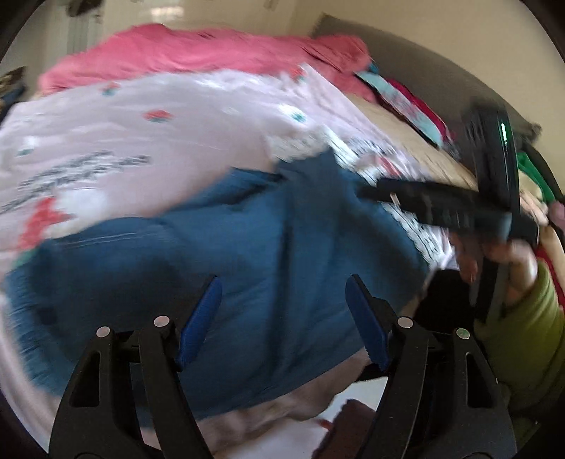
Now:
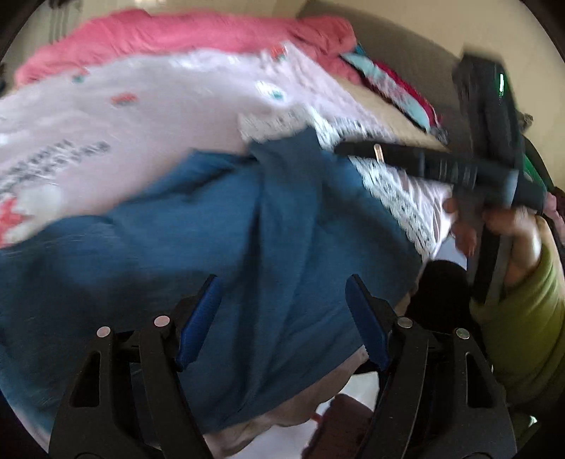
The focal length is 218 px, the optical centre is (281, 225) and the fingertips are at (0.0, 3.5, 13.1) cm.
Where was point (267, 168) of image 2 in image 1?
[295, 184]
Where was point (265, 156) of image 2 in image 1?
[292, 174]
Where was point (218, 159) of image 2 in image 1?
[252, 176]
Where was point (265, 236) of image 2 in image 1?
[295, 241]
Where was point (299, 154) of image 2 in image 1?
[322, 173]
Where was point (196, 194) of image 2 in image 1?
[237, 205]
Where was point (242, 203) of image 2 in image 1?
[275, 214]
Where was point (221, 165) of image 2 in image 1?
[255, 181]
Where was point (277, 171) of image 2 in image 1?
[303, 188]
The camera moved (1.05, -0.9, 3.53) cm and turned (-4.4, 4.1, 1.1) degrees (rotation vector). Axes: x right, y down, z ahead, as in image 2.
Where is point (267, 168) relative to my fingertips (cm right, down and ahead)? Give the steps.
Match in image 1: (295, 184)
Lens distortion: small
With the camera's turn undone = (295, 184) rotated by (4.4, -4.1, -1.1) degrees = (279, 166)
Shift in x = 279 - 267 = 12 px
Pixels from centre = 279 - 281 = -2 px
Depth = (focal length · move right - pixels from centre · move ahead) / shift = (218 · 1.05 - (-2) · 3.53) / 12 = (228.9 - (-7.06)) / 12 = 235.96 / 12 = 19.7 cm
Right of the camera ≈ -1.3 cm
Down from the camera ≈ -5.3 cm
From the fingertips = (right, down, depth) - fingertips = (-1.3, -5.3, 19.7) - (0.0, 3.5, 13.1) = (-1.3, -8.8, 6.6) cm
Would closing now pinch that exact spot? no
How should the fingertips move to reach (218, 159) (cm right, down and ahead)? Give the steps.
Match in image 1: (252, 176)
Lens distortion: too large to triangulate
Estimated depth ≈ 19.3 cm
Right of the camera ≈ -6.0 cm
Down from the camera ≈ -6.2 cm
From the fingertips = (right, down, depth) - fingertips = (-6.0, -6.2, 19.3) - (0.0, 3.5, 13.1) = (-6.0, -9.7, 6.2) cm
Would closing now pinch that exact spot? no
